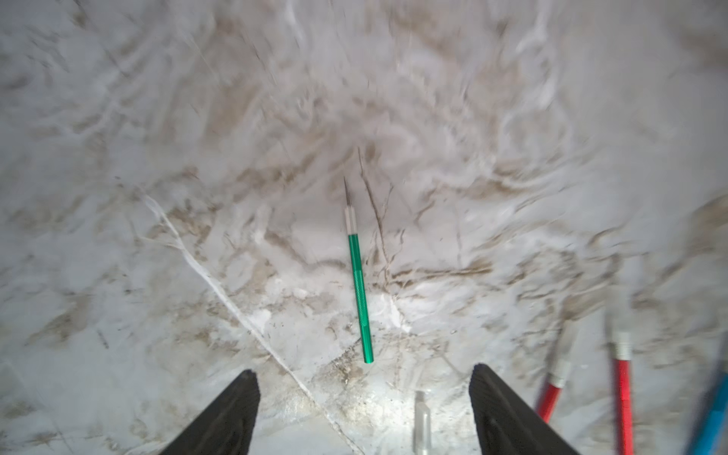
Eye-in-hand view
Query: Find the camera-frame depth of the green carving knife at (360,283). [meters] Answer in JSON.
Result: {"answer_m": 0.200}
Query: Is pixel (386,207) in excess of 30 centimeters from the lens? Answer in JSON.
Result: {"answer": false}
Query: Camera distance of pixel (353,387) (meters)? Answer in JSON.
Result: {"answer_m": 0.203}
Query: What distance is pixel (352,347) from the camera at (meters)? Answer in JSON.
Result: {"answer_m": 0.203}
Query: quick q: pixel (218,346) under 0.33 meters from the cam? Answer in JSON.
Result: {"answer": true}
